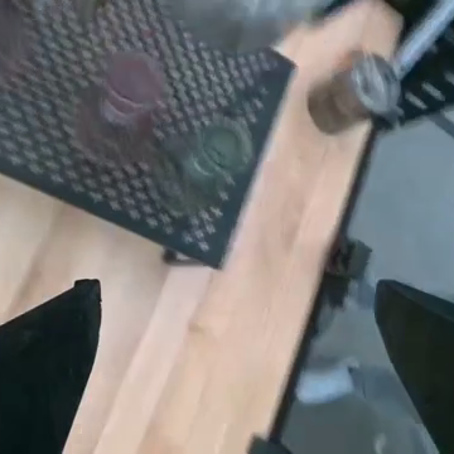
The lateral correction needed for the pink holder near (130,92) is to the left.
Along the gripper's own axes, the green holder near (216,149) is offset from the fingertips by 0.4 cm to the left, 1.5 cm up and 16.8 cm forward.
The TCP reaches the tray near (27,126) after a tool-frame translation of 14.6 cm to the left, 2.5 cm up and 21.8 cm forward.
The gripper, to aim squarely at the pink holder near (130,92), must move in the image up.
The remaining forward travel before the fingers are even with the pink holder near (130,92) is 16.7 cm.
